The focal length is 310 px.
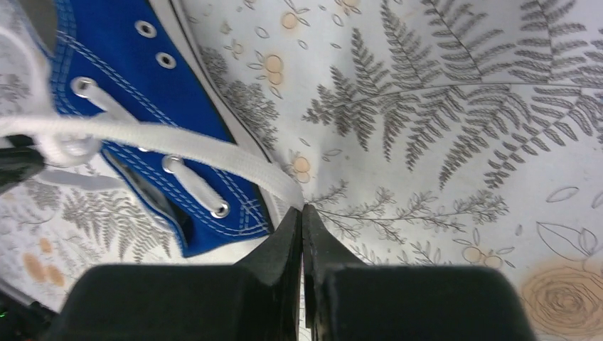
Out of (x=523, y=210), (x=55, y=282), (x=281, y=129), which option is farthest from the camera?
(x=55, y=282)

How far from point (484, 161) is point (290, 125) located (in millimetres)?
103

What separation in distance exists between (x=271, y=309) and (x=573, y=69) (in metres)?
0.15

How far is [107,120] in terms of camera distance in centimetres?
13.9

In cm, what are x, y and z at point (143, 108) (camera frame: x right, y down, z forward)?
(-7.7, -3.2, 14.7)

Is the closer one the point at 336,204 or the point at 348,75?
the point at 348,75

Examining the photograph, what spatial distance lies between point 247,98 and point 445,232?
5.38 inches

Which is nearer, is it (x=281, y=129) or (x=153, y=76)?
(x=153, y=76)

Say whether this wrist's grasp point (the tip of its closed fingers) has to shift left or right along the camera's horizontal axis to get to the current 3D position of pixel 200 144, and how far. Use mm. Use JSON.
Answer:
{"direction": "left", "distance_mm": 45}

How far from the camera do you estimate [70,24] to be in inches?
5.42

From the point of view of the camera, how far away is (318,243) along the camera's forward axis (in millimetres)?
94

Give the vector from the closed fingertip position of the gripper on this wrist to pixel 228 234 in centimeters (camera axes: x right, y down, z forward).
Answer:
(-4.0, 1.4, 1.5)

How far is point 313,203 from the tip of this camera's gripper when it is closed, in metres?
0.04

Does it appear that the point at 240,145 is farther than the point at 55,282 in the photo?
No

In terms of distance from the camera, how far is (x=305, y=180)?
188 mm

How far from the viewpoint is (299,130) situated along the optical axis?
18.0 centimetres

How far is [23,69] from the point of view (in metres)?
0.26

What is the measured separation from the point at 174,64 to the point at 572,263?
0.22m

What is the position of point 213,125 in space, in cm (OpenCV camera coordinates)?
(-4.7, -2.5, 15.9)

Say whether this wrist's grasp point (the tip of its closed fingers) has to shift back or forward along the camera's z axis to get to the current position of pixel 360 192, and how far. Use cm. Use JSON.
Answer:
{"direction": "forward", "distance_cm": 2.7}

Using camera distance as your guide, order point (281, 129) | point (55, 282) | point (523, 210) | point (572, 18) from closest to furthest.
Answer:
point (572, 18) < point (523, 210) < point (281, 129) < point (55, 282)

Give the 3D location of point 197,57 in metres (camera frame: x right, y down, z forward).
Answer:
(-0.062, -0.067, 0.177)

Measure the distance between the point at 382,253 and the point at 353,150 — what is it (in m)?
0.06

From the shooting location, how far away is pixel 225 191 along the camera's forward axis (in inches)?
6.27

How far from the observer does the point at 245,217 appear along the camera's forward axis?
163mm

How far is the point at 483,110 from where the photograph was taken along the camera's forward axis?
14.1 centimetres

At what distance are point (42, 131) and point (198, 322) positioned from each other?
0.15 m
